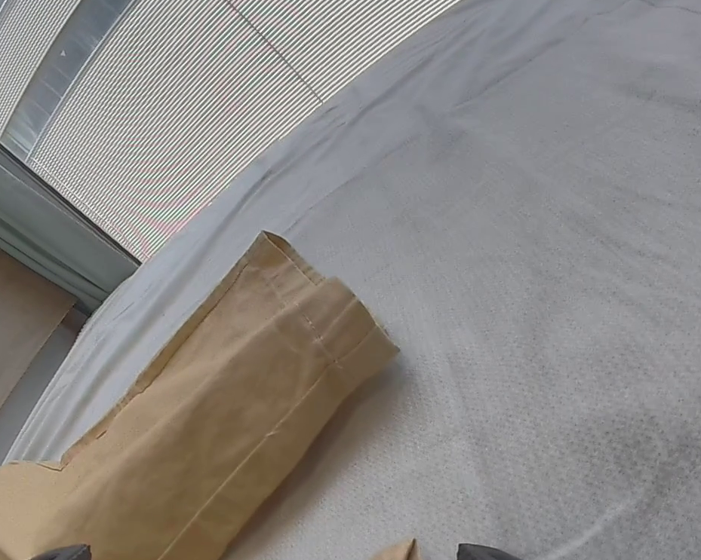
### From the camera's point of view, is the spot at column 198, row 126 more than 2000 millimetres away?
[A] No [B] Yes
A

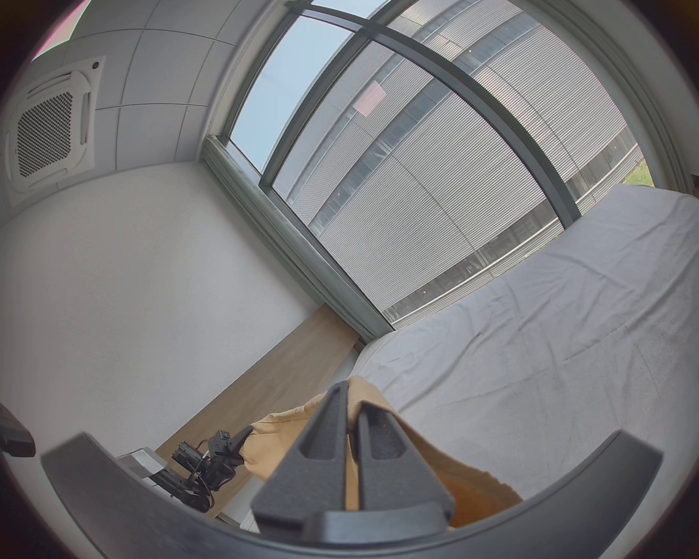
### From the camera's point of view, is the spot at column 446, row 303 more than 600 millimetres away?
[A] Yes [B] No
A

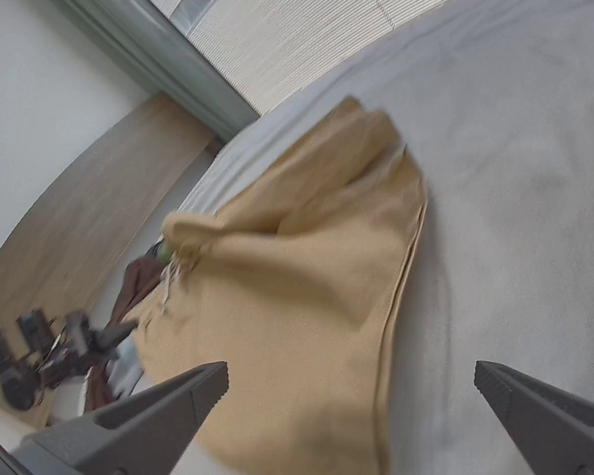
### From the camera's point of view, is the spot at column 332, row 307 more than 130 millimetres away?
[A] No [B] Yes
B

